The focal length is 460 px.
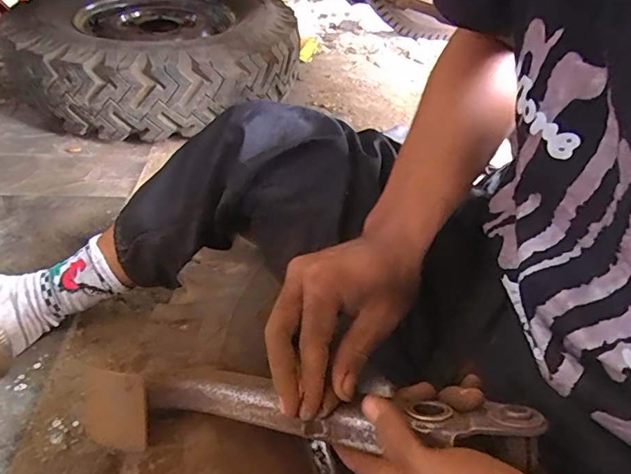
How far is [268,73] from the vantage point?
1029 millimetres

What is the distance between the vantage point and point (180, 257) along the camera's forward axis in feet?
1.920

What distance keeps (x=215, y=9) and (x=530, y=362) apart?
1157 millimetres

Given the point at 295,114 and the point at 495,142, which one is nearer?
the point at 495,142

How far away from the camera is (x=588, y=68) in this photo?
25.8 cm

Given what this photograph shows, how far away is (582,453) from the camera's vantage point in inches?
12.02

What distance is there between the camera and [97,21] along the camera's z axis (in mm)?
1077

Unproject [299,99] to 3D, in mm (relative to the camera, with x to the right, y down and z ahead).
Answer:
(-45, -378, 1239)

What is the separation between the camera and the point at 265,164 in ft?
1.620

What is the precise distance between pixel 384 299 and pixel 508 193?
0.448 feet

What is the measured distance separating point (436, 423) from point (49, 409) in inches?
20.17

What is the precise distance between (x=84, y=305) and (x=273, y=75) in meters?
0.672

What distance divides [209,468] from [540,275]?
0.920 feet

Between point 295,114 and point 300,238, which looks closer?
point 300,238

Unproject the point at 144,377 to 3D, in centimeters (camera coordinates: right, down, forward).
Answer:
(-13.8, 11.2, 35.9)

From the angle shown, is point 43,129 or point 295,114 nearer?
point 295,114

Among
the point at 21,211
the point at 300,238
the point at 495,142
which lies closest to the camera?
the point at 495,142

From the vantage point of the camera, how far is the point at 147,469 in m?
0.369

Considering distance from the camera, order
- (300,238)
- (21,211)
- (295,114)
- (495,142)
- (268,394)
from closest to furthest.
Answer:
(268,394) < (495,142) < (300,238) < (295,114) < (21,211)

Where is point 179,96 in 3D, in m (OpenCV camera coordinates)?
(-0.288, -0.297, 0.933)

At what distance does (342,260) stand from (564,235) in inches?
5.71

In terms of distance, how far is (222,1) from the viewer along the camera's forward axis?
1187 millimetres

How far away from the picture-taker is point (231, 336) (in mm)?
445
